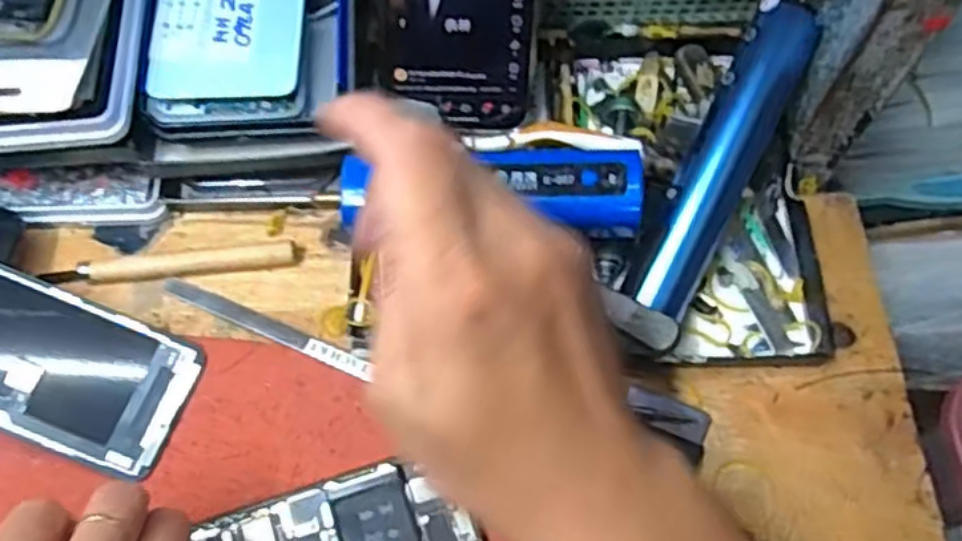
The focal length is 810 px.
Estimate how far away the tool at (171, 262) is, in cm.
40.2
